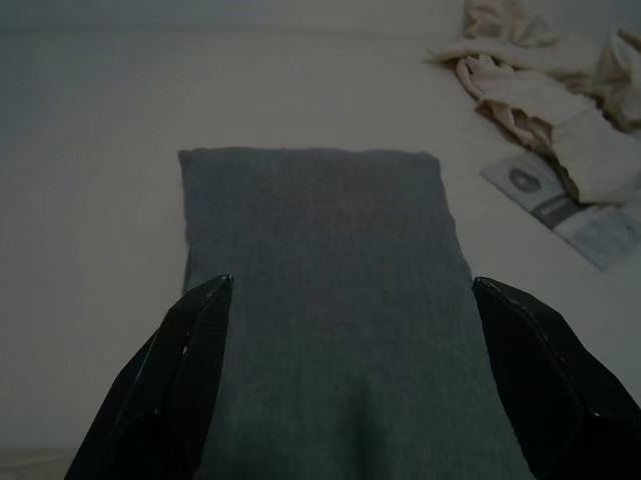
est. distance the spot at pixel column 171, row 322 to the spot at pixel column 29, row 44 (centimetres) = 102.0
the spot at pixel column 514, row 378 z distance from camera (centimetres) = 8.8
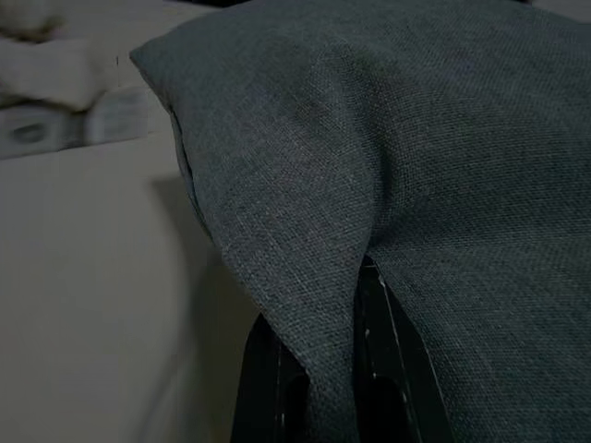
est. distance the spot at pixel column 521, row 170 to the spot at pixel column 417, row 185 (centimetres) = 2.8
the spot at pixel column 443, row 195 z distance from camera (centimetres) = 10.1
